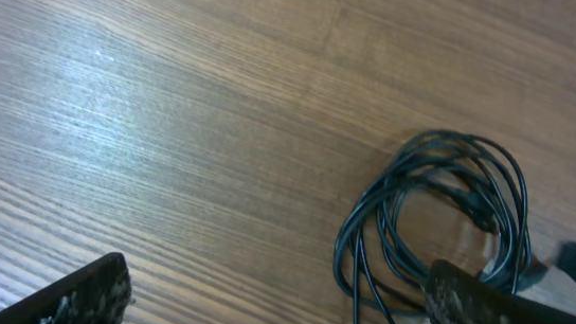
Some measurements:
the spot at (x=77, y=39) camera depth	24.7 centimeters
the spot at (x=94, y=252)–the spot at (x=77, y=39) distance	15.4 centimeters
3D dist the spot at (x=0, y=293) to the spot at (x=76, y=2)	20.8 centimeters
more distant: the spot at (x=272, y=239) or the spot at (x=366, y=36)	The spot at (x=366, y=36)
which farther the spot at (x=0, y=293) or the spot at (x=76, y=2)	The spot at (x=76, y=2)
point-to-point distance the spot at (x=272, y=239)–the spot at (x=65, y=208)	14.1 centimeters
